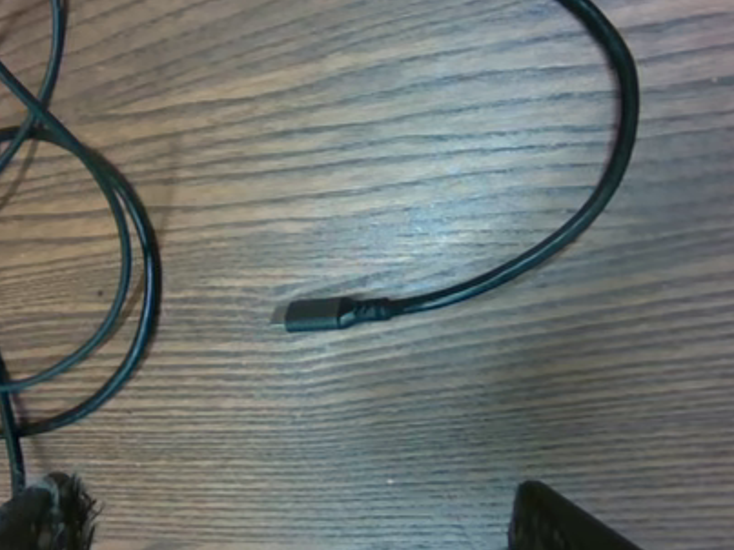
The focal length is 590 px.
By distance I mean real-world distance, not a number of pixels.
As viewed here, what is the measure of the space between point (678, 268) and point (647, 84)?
54 millimetres

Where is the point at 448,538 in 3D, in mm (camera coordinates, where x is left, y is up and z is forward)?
(-27, -86, 194)

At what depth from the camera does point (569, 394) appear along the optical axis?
18.7 cm

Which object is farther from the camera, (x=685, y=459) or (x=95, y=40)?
(x=95, y=40)

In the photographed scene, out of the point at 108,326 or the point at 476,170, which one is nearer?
the point at 476,170

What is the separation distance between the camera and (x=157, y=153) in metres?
0.210

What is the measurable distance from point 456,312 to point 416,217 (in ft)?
0.108

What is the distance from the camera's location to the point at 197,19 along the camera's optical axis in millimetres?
206

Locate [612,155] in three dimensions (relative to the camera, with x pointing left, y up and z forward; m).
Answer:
(-0.072, 0.035, 0.183)

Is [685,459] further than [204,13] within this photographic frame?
No

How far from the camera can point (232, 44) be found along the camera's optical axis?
20.4 centimetres

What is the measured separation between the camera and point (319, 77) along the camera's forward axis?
19.9 cm

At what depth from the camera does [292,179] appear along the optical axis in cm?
20.1

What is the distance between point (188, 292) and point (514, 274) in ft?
0.368

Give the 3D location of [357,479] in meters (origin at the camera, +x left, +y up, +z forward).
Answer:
(0.003, -0.070, 0.200)

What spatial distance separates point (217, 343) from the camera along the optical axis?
0.681 ft

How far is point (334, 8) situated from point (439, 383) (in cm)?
12.8

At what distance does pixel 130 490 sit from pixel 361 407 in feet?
0.323

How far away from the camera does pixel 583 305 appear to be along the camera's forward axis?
185 millimetres

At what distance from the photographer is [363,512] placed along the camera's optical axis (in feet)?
0.654

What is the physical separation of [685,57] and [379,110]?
0.088 metres
